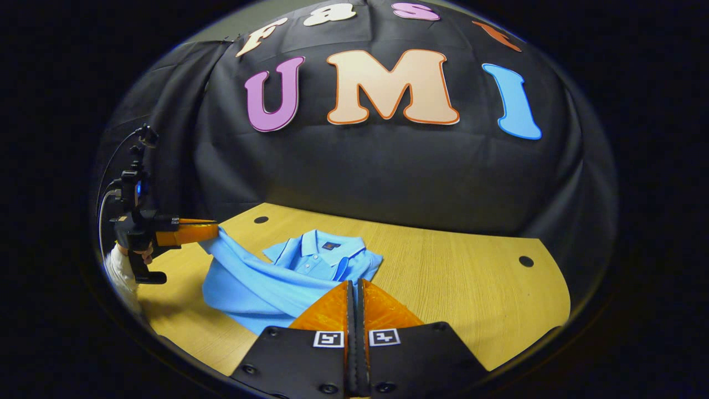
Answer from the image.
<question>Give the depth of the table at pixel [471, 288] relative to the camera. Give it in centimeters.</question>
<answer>25.9</answer>
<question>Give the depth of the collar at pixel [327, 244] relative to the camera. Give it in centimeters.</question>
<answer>45.1</answer>
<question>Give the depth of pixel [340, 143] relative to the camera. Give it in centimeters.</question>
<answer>48.7</answer>
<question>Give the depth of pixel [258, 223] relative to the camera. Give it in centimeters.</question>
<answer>54.5</answer>
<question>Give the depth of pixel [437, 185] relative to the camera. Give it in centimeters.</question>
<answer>45.1</answer>
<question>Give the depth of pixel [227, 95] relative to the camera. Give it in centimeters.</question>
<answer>47.0</answer>
